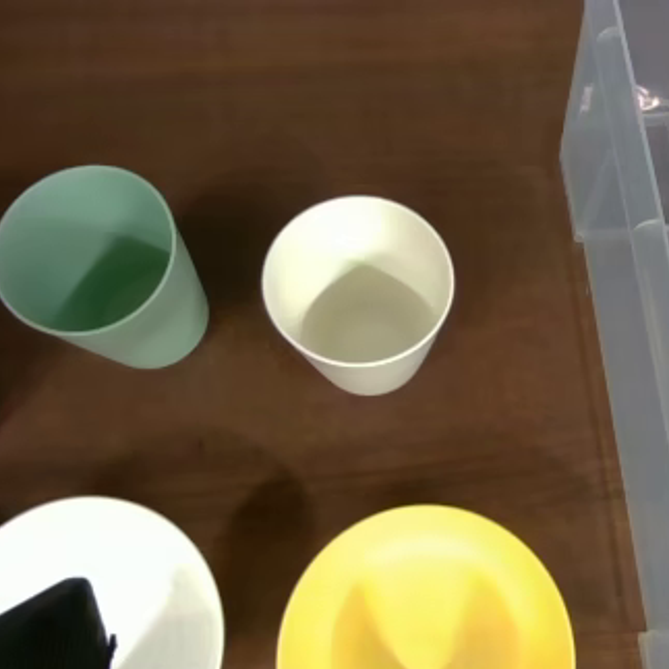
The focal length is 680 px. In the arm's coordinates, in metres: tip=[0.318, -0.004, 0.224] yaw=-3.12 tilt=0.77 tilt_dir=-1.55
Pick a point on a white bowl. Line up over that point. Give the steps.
White bowl: at (102, 539)
Going straight down, the gripper lands at: (426, 599)
Gap right in the image ≈ -0.144 m
Gap up in the image ≈ 0.022 m
Image right, in the arm's axes = (cos(yaw), sin(yaw)) = (cos(-3.12), sin(-3.12)) = (-1.000, -0.022)
Image up, in the arm's axes = (-sin(yaw), cos(yaw)) = (0.022, -1.000)
Move = gap right · image right + gap up · image up = -0.144 · (-1.000, -0.022) + 0.022 · (0.022, -1.000) = (0.144, -0.019) m
Goal = tip + move = (0.318, -0.004) + (0.144, -0.019) = (0.462, -0.023) m
Length of the move = √(0.144² + (-0.019)²) = 0.145 m
Lined up to begin with (within 0.02 m)? 0.145 ≥ 0.02, so no
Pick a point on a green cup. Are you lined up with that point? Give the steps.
Green cup: at (96, 282)
Going straight down, the gripper lands at: (426, 599)
Gap right in the image ≈ -0.169 m
Gap up in the image ≈ 0.149 m
Image right, in the arm's axes = (cos(yaw), sin(yaw)) = (cos(-3.12), sin(-3.12)) = (-1.000, -0.022)
Image up, in the arm's axes = (-sin(yaw), cos(yaw)) = (0.022, -1.000)
Move = gap right · image right + gap up · image up = -0.169 · (-1.000, -0.022) + 0.149 · (0.022, -1.000) = (0.172, -0.145) m
Goal = tip + move = (0.318, -0.004) + (0.172, -0.145) = (0.490, -0.149) m
Length of the move = √(0.172² + (-0.145)²) = 0.225 m
Lined up (within 0.02 m)? 0.225 ≥ 0.02, so no
